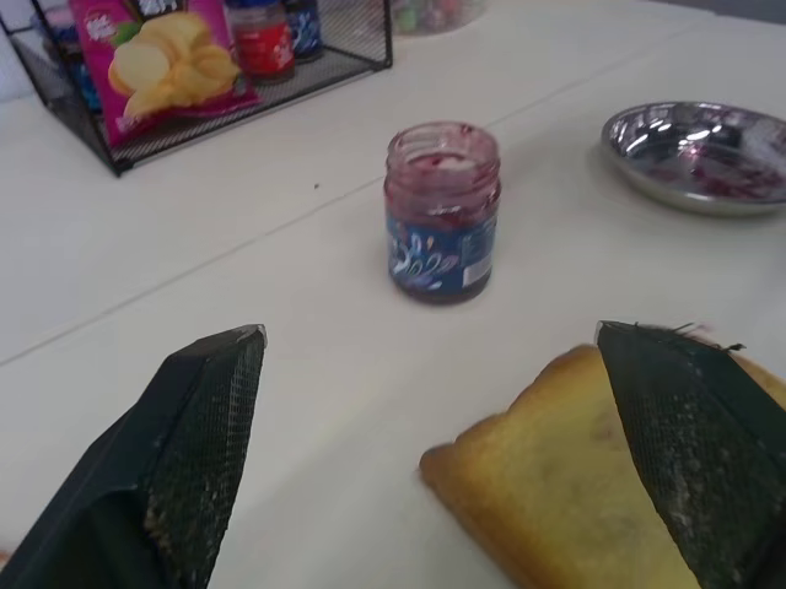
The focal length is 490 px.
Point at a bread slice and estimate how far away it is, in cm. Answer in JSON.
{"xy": [538, 481], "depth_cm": 16.5}
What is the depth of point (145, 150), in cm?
39.5
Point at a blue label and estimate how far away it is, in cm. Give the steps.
Location: (443, 263)
Edges: (388, 254), (490, 255)
Span in the image = sqrt((490 - 388)**2 + (255 - 254)**2) = 102 px
True span ~ 5.2 cm
Depth = focal length * true span / span in the image = 490 * 5.2 / 102 = 25.0 cm
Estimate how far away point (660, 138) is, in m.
0.354
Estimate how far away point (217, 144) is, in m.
0.404
